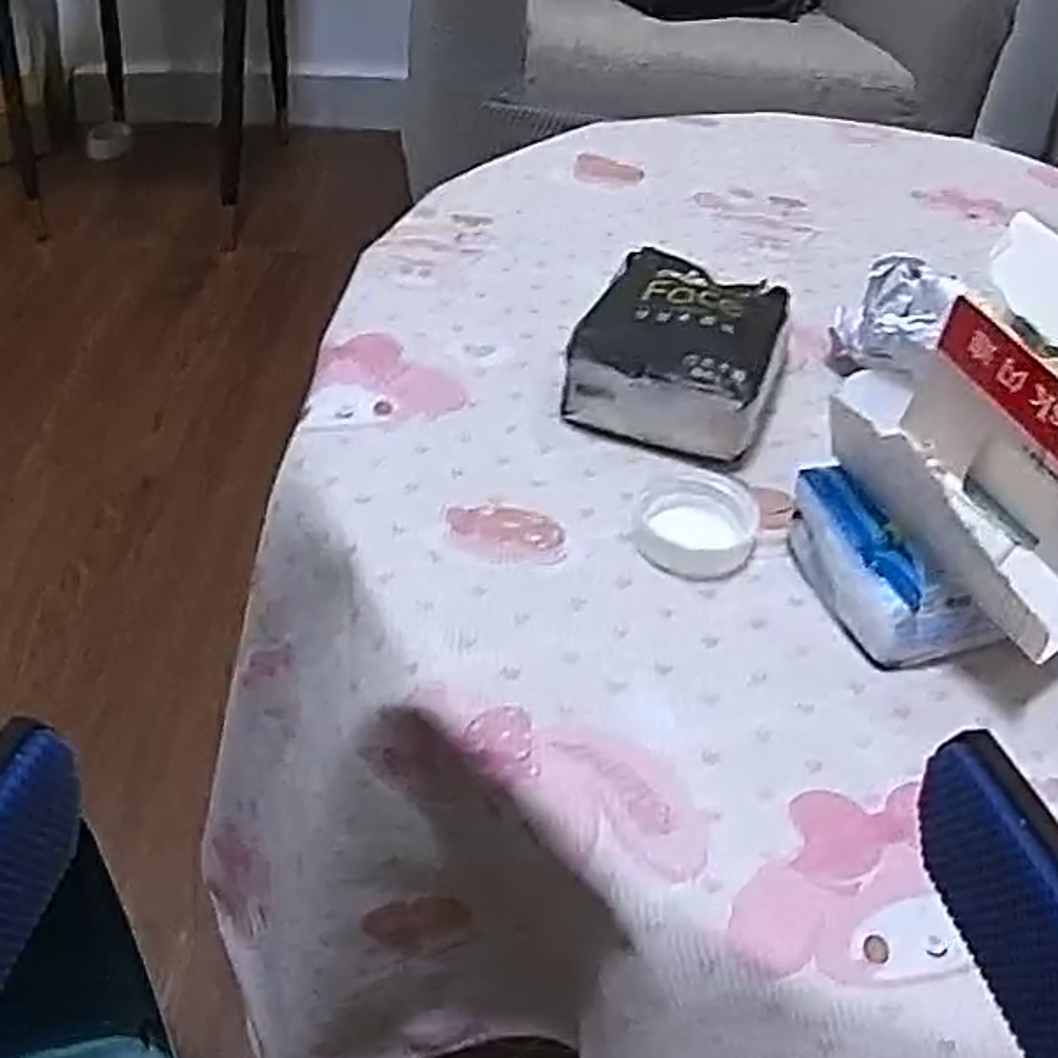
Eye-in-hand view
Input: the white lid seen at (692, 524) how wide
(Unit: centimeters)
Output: 3.0
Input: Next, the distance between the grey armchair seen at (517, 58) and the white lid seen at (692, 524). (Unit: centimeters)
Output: 95.8
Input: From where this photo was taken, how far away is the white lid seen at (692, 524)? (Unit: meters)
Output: 0.266
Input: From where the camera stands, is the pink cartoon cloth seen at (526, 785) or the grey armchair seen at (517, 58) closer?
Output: pink cartoon cloth
